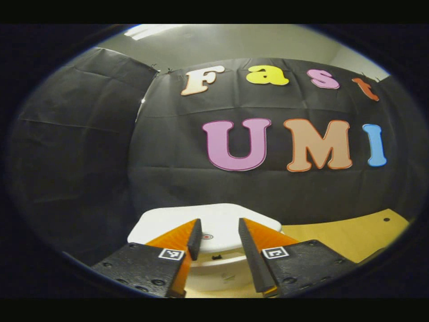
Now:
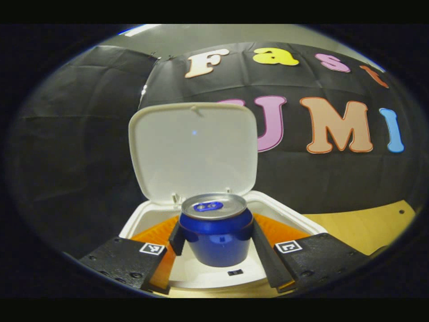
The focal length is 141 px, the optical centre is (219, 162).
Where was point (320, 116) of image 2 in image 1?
[302, 137]
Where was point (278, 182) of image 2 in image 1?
[260, 197]
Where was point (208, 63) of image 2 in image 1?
[203, 81]
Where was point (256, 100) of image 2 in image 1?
[244, 122]
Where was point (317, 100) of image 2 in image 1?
[300, 122]
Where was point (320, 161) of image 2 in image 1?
[300, 177]
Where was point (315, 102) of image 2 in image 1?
[298, 123]
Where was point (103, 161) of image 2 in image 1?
[100, 170]
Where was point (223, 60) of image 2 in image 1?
[218, 78]
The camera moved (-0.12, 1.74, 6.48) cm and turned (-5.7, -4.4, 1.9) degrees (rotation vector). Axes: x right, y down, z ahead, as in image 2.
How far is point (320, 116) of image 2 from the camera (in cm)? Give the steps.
In image 1: (302, 137)
Lens distortion: too large to triangulate
Estimated depth ≈ 40.6 cm
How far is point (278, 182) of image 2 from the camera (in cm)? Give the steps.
In image 1: (260, 197)
Lens distortion: too large to triangulate
Estimated depth ≈ 53.9 cm
